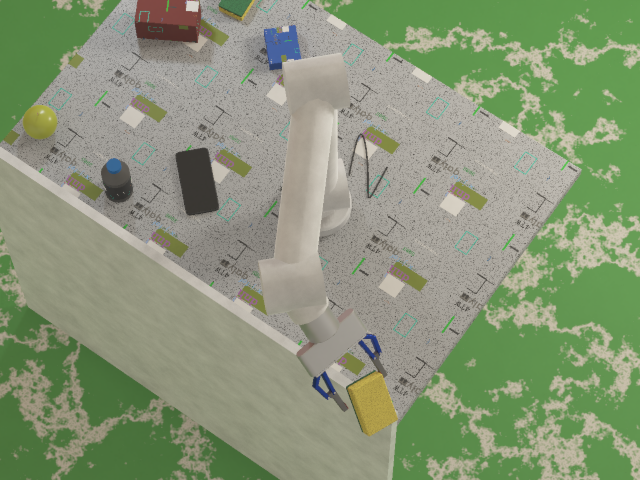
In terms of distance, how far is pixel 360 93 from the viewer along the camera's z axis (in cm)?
469.5

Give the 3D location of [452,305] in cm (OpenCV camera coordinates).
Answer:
(27.3, 13.5, 450.2)

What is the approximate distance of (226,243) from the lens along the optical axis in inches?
179.47

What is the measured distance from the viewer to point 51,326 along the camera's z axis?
17.666 ft

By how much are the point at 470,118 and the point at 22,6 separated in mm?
1575

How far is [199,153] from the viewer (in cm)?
463.1

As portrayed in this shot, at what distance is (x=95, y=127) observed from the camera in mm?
4666

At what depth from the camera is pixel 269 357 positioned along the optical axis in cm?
445.4

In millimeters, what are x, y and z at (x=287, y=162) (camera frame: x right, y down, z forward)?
(-61, -144, 4076)

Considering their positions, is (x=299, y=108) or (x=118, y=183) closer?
(x=299, y=108)

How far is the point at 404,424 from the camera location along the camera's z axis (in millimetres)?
5281

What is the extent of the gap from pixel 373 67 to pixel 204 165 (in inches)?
16.93

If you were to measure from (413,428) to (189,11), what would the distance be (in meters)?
1.22

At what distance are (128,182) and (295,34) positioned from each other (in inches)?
19.90

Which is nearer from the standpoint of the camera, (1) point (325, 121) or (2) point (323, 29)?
(1) point (325, 121)

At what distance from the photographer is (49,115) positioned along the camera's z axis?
15.123 ft

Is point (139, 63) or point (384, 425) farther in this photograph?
point (139, 63)

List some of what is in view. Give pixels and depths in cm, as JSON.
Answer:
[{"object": "box", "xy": [281, 45], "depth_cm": 470.8}]
